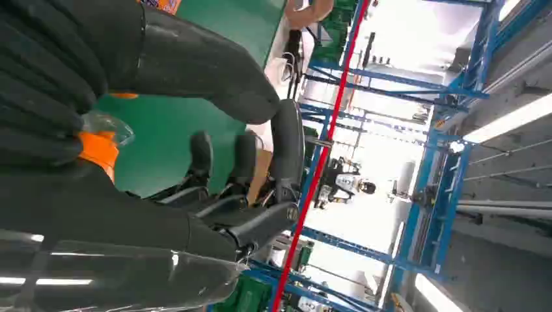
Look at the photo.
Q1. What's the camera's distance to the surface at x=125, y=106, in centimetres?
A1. 39.6

